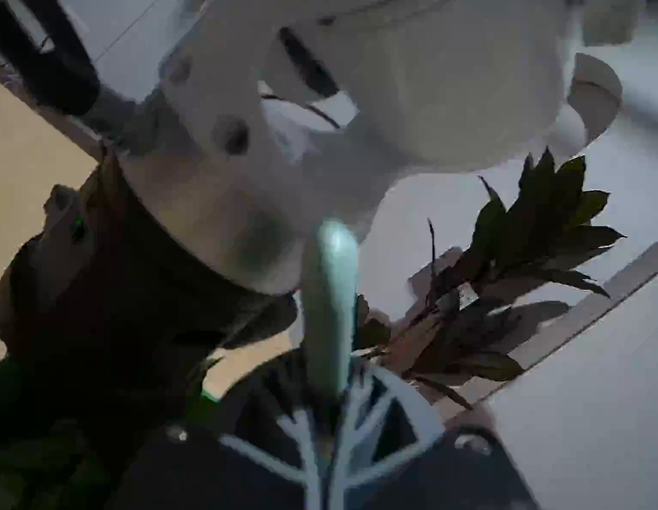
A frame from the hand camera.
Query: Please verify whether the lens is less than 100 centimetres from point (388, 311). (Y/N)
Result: N
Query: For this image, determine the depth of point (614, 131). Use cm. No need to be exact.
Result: 152 centimetres
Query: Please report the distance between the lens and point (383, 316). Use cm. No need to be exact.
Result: 169 centimetres
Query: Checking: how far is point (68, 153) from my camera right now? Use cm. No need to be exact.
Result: 41 centimetres
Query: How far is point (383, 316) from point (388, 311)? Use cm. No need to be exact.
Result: 3 centimetres
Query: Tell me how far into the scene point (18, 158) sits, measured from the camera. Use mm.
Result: 334 millimetres
